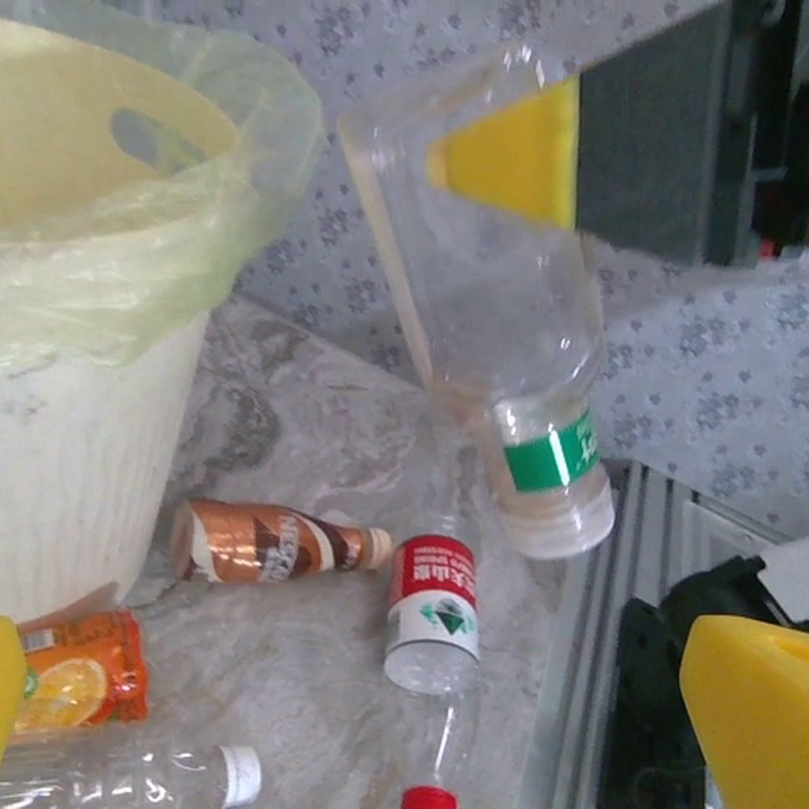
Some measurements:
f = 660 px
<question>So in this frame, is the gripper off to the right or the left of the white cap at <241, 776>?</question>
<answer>Right</answer>
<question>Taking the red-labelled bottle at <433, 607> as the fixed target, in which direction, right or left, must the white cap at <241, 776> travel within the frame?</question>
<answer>Right</answer>
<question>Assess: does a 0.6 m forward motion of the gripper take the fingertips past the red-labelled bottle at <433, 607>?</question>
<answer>Yes</answer>
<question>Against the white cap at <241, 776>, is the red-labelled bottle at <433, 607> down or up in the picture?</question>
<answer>Up</answer>
